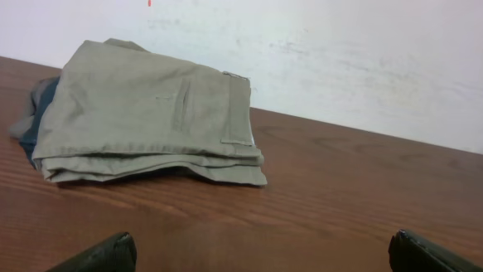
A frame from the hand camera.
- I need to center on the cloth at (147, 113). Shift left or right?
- Left.
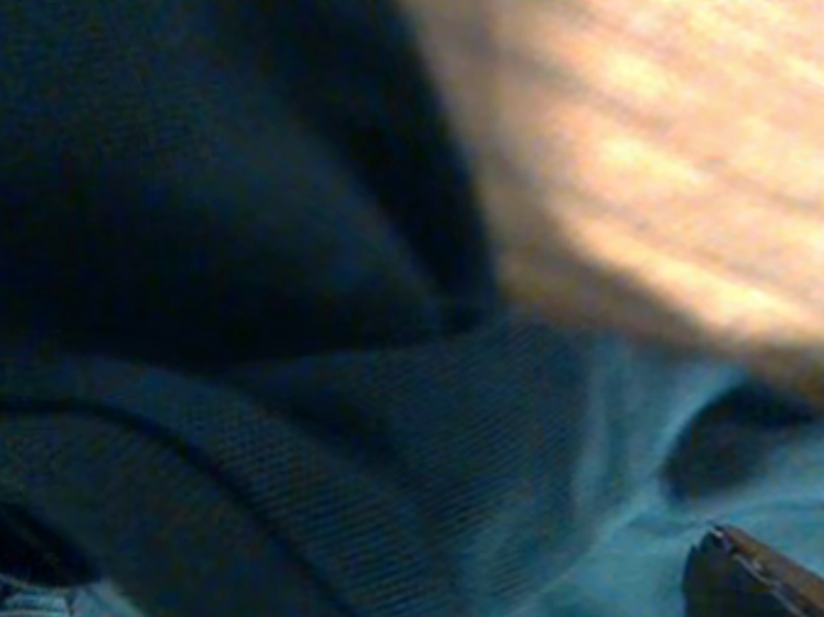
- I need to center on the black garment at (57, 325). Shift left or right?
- Left.
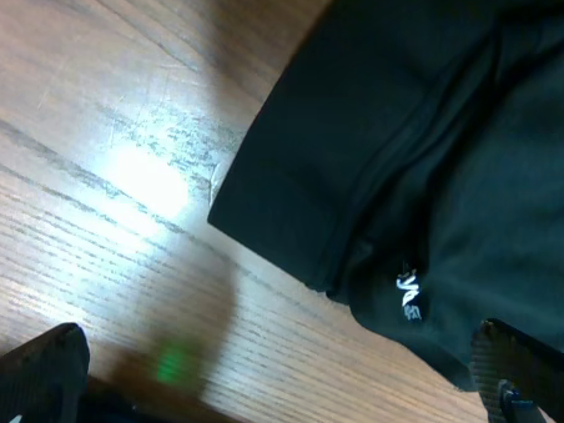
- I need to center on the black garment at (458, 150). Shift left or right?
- Right.
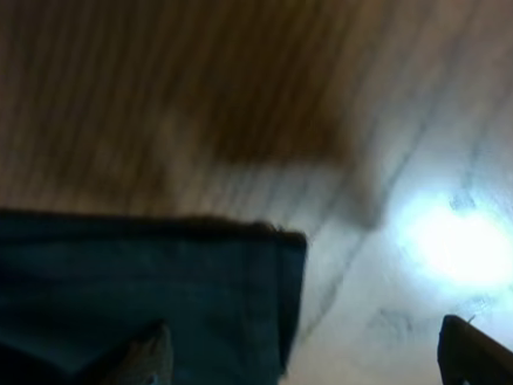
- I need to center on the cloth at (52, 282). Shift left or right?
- Left.
